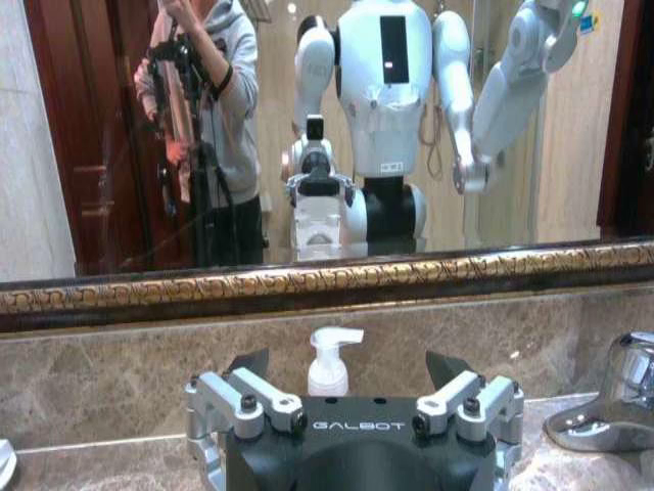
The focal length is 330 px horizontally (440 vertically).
Give me the depth of the small white pump bottle at [329, 361].
Around 24.0cm.

How far off is the spot at pixel [138, 460] from the small white pump bottle at [329, 361]?
About 22.2cm, straight-line.

Depth of the spot at pixel [409, 157] from the viewer?
About 65.4cm from the camera.

The spot at pixel [138, 460] is how far from the camera?
32.1cm or so.

